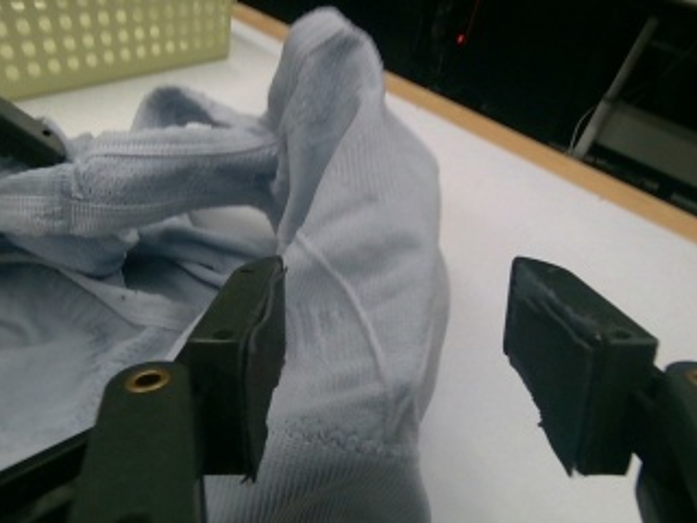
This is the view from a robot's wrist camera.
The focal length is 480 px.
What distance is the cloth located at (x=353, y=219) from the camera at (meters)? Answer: 0.145 m
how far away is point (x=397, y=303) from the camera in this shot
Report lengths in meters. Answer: 0.126 m
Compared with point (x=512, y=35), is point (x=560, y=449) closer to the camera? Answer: yes
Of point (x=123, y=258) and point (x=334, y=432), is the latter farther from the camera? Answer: no
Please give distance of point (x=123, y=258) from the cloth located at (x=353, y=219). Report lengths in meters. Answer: 0.137 m
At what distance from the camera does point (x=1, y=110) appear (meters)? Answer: 0.207 m
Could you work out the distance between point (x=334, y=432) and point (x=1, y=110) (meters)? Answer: 0.211 m
